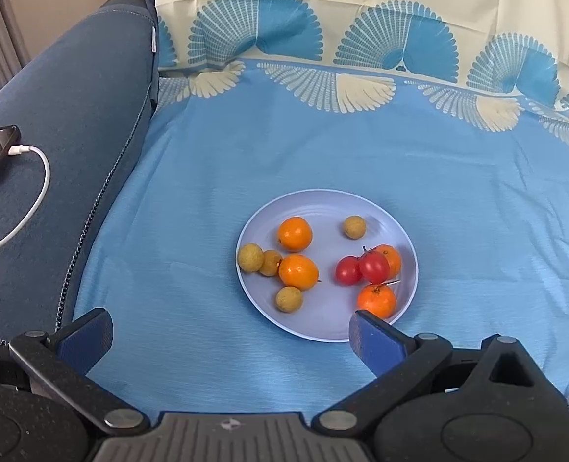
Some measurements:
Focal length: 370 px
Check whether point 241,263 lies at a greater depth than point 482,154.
no

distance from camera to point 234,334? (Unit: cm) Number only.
34.0

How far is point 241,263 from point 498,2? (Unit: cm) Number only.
75.2

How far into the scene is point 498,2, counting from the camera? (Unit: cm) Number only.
56.5

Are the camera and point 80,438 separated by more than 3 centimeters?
yes

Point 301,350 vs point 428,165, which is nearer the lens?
point 301,350

